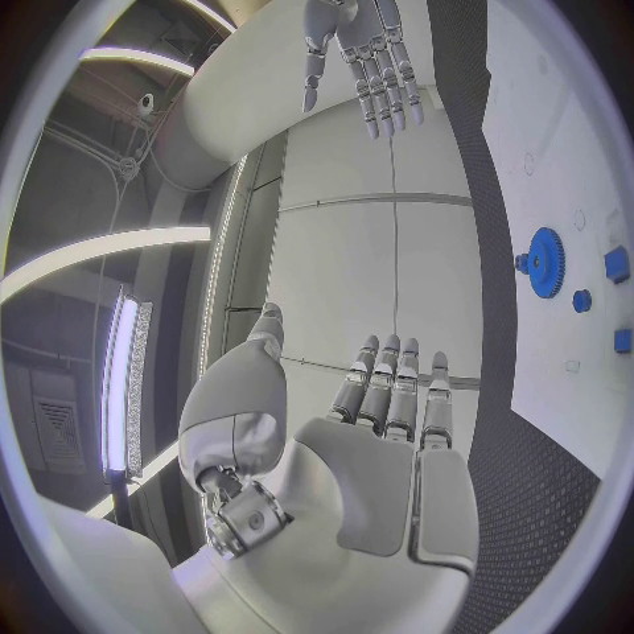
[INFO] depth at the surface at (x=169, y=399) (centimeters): 106.7
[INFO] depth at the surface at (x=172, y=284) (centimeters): 119.0
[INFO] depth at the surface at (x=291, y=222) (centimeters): 123.6
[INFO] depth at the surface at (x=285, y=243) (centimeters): 122.0
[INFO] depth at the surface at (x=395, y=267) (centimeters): 90.9
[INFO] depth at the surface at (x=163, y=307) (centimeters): 111.2
